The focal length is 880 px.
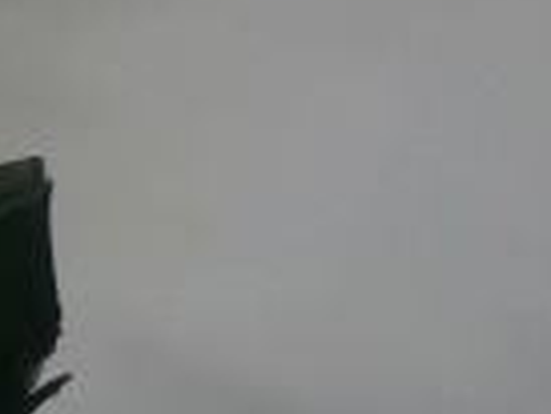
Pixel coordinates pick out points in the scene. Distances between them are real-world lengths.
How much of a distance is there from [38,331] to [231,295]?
0.109 meters

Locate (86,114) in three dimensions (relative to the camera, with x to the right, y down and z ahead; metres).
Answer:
(-0.053, -0.026, 0.250)

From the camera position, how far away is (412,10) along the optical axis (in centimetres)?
26.5

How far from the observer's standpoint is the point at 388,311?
189mm

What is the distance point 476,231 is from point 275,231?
4.7 cm

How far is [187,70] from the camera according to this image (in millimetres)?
259

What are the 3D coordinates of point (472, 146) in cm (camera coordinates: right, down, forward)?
(5.1, -1.6, 22.0)

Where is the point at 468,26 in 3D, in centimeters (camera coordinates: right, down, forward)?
(5.8, -5.4, 25.6)

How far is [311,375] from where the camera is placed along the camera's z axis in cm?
18.0

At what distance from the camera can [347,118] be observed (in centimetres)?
23.4

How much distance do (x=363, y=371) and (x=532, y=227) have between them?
0.054m

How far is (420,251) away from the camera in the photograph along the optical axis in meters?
0.199

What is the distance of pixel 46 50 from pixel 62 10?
0.022 m

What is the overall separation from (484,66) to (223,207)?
8.5 cm

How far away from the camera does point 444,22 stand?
0.848ft

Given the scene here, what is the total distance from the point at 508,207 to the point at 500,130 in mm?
27

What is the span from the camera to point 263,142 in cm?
23.2

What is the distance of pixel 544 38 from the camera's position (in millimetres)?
247
